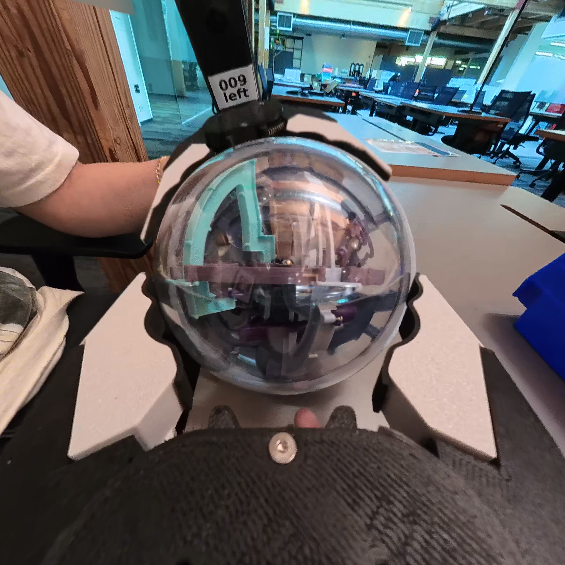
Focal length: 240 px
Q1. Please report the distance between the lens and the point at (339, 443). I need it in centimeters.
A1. 5.0 centimeters

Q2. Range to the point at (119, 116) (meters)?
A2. 0.574 meters

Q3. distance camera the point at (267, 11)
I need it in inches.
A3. 193.8 inches

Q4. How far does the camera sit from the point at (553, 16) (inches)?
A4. 183.8 inches

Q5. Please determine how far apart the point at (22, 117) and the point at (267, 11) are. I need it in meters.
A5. 7.172 meters

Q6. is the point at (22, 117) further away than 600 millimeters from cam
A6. no

